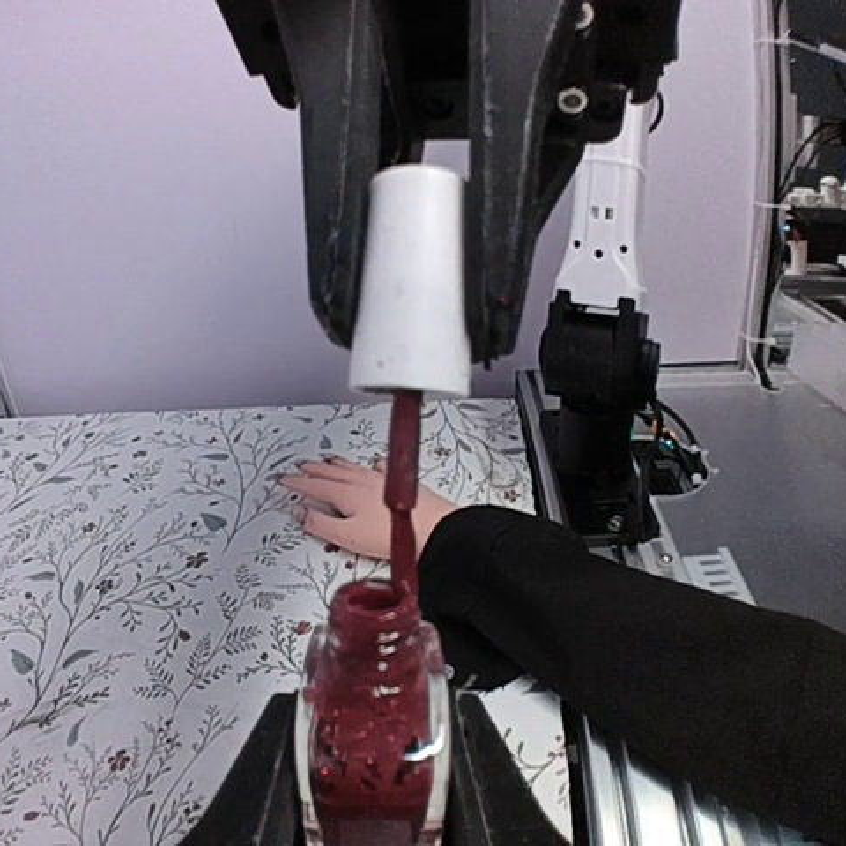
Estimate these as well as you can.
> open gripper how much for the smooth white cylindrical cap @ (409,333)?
roughly 1.3 cm
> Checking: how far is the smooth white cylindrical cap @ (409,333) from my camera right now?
roughly 7.4 cm
